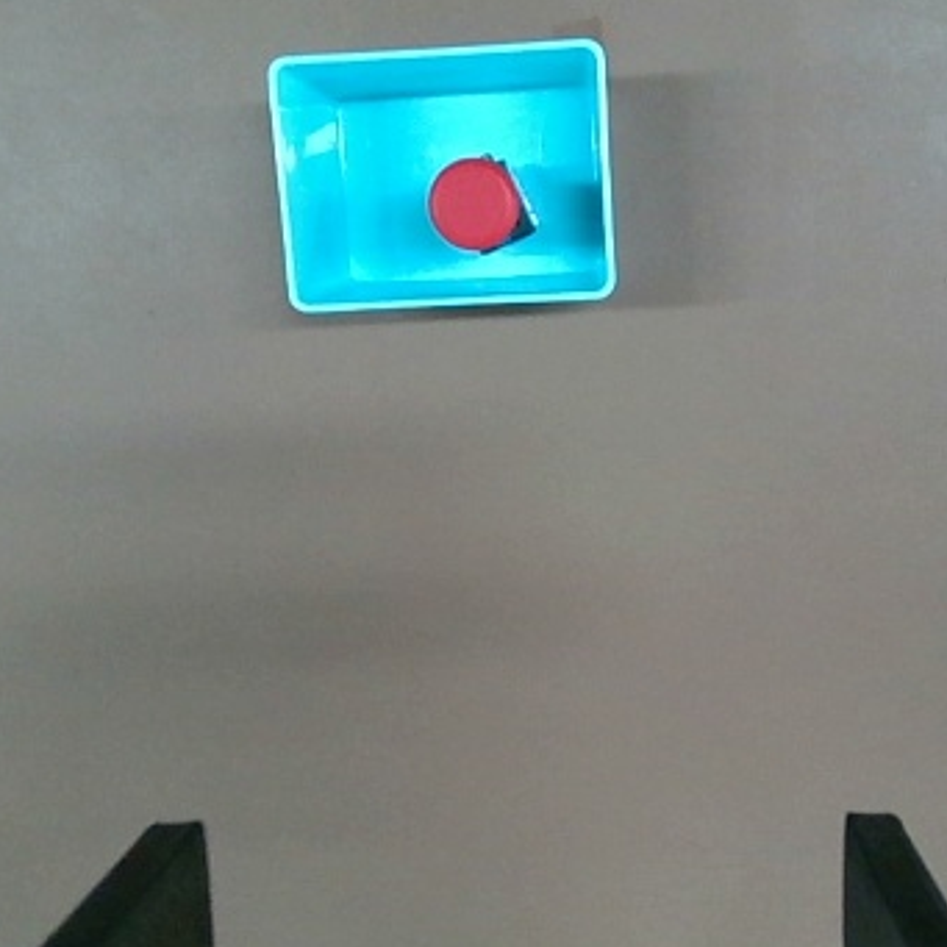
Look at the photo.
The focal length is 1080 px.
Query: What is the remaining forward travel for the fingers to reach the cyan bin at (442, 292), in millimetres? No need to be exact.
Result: 337
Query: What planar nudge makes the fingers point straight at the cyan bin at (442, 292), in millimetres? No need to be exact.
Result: left 62, then up 99
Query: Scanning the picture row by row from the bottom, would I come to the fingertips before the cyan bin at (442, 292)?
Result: yes
